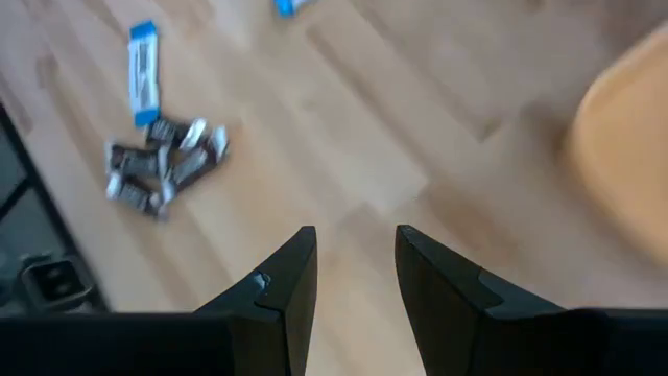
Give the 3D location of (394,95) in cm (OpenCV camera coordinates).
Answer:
(4.5, -6.6, 24.7)

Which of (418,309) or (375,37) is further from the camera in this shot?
(375,37)

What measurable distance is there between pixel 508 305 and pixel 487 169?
7.26 inches

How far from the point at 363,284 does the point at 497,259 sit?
0.094m

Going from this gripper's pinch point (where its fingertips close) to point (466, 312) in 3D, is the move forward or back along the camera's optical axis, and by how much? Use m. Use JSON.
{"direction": "back", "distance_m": 0.046}

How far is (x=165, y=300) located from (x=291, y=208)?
0.158 metres

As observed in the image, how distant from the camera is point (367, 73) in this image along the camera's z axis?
254mm

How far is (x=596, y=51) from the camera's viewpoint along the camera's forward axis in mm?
206

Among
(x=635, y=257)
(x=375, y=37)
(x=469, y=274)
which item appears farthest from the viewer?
(x=375, y=37)

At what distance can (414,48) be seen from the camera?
0.797ft

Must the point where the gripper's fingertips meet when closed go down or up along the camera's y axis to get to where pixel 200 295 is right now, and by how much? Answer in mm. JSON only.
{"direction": "down", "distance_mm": 79}

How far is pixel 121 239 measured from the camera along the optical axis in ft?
1.100

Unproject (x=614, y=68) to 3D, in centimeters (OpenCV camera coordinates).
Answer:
(16.3, -6.8, 19.4)

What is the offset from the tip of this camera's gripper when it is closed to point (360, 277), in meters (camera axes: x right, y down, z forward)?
(0.011, 0.050, 0.145)

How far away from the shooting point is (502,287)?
6.6cm

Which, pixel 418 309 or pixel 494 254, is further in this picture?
pixel 494 254

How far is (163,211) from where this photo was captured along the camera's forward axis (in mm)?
312

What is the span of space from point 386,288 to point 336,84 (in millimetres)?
158

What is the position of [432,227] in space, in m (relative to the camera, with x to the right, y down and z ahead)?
(0.070, 0.029, 0.237)

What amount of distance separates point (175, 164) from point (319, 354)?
202mm

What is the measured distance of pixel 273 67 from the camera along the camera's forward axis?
28.1 cm

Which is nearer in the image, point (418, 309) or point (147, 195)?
point (418, 309)

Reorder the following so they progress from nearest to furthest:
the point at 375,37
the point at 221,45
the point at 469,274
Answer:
the point at 469,274 → the point at 375,37 → the point at 221,45

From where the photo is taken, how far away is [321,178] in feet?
0.871

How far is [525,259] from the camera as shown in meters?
0.218

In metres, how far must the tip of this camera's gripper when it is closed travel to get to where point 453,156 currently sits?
0.149

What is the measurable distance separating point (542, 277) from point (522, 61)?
0.140 metres
